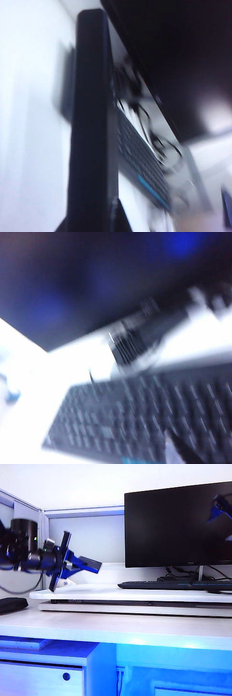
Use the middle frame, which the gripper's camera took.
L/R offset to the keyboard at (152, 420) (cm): right 7
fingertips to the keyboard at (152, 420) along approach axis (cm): 13
